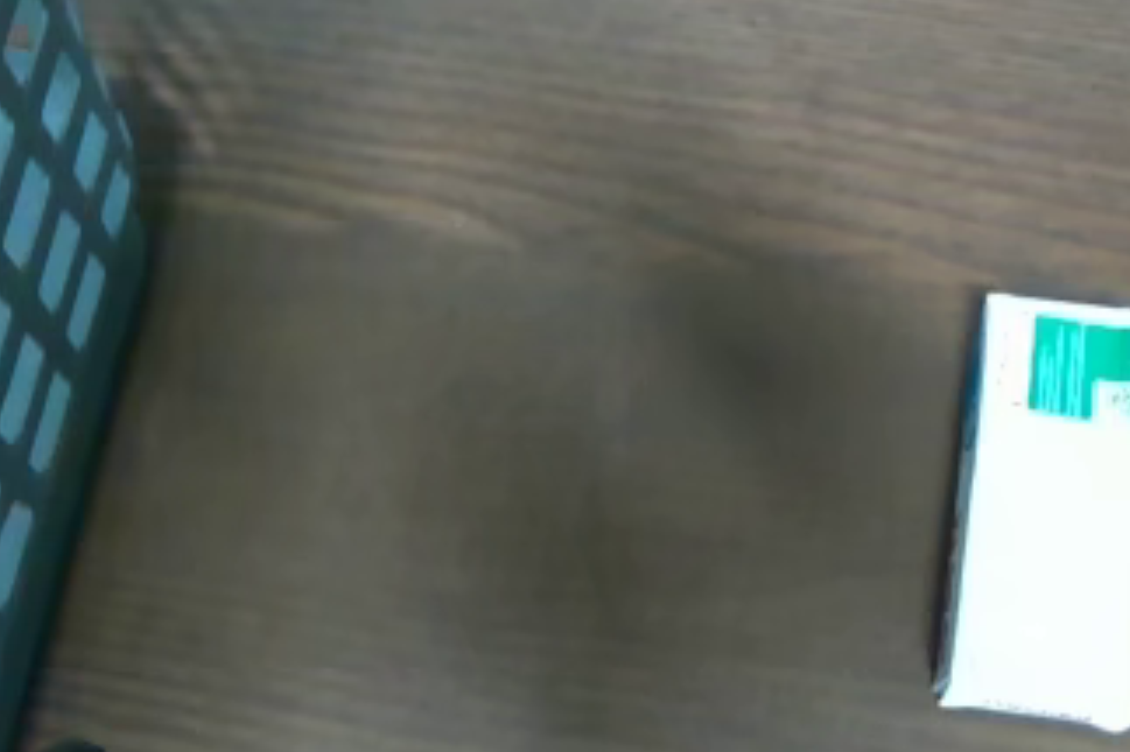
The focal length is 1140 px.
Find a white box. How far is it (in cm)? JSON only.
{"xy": [1044, 634], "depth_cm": 30.3}
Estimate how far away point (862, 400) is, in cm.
35.6
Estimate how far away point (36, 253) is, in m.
0.281
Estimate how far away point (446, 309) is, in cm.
36.7
